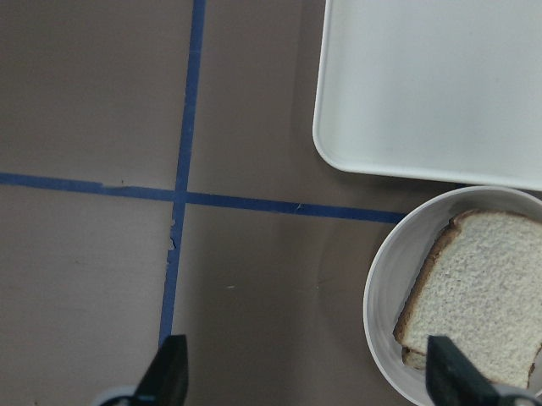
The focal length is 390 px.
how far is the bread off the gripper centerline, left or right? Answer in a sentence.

In the left-right direction, the bread is displaced from the claw by 153 millimeters to the right.

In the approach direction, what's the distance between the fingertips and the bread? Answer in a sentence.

Depth-wise, along the approach, the bread lies in front of the fingers by 159 millimeters.

